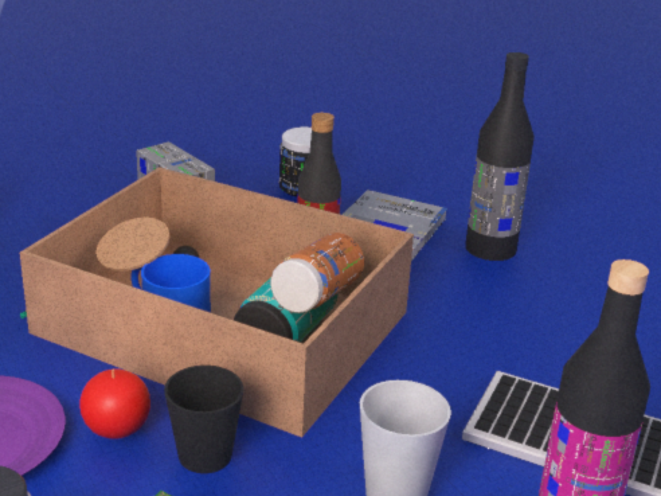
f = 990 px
Measure how far the bottle at column 595, row 426 and pixel column 207, row 202 are from each other. [m]

0.69

Which of these is closer to the viewer: the bottle at column 595, row 426 or the jar at column 317, row 272?

bottle

Which of pixel column 206, row 66 and the keyboard at column 660, row 463 is at the greater distance from the camera?

pixel column 206, row 66

camera to pixel column 59, row 360 distance pls
[m]

1.21

Does pixel column 423, row 425 appear deeper in the image than pixel column 590, row 53?

no

What depth would a depth sensor at the camera report for pixel column 207, row 202 in m?

1.42

Compute the depth of pixel column 3, row 284 in camera coordinates. [m]

1.36

Where along the depth axis is pixel column 109, row 202, counting from the camera in m?

1.34

